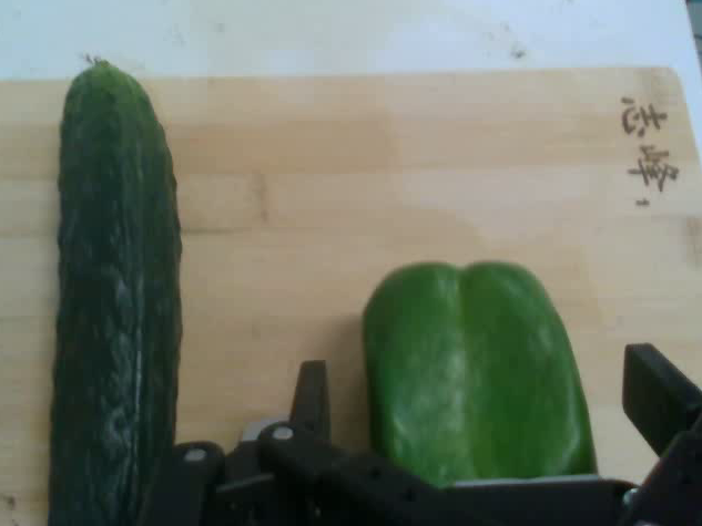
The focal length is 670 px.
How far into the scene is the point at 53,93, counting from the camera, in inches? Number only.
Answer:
10.8
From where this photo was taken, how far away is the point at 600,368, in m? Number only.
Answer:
0.250
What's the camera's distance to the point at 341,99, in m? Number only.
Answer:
0.281
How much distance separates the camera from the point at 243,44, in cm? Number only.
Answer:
28.8
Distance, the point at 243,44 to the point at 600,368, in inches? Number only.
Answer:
7.7
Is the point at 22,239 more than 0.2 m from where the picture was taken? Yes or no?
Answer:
Yes.
